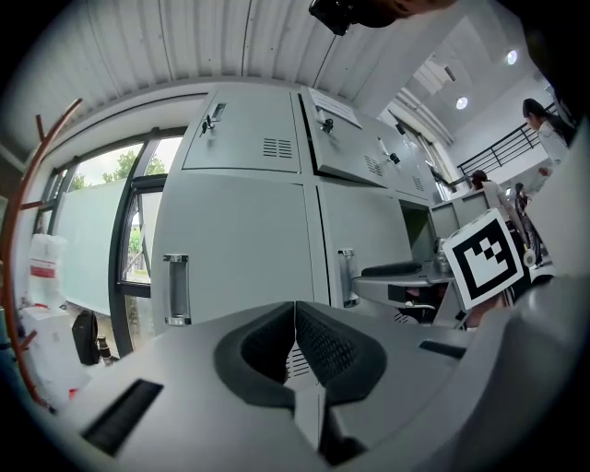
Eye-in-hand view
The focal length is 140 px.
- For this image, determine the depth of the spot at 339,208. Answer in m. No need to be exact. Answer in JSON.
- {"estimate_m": 0.30}
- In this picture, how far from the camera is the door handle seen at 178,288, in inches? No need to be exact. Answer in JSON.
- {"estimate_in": 7}
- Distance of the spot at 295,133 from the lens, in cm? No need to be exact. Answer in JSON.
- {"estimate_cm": 33}
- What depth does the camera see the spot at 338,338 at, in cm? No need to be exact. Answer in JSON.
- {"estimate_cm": 6}
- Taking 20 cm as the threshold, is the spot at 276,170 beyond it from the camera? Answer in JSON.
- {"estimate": true}
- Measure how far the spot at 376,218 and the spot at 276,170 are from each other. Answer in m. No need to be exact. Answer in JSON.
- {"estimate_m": 0.27}
